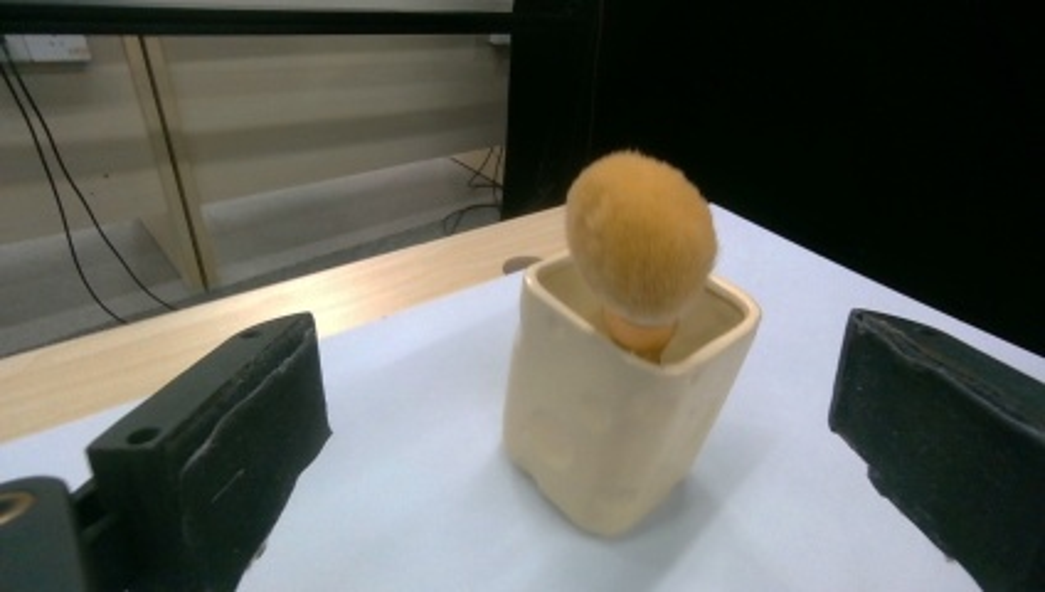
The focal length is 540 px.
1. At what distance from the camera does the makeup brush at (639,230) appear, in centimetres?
13.3
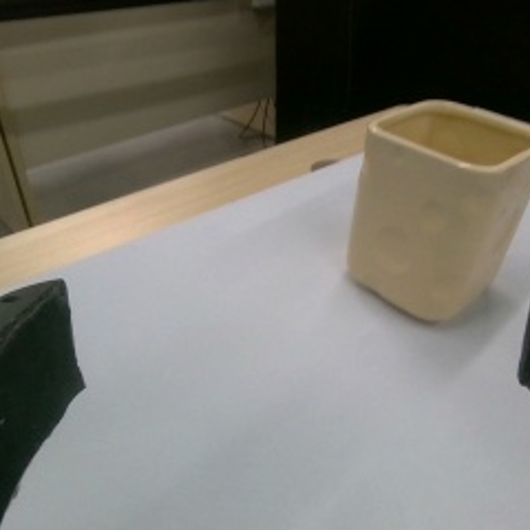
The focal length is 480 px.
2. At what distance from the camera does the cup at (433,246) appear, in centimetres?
26.1
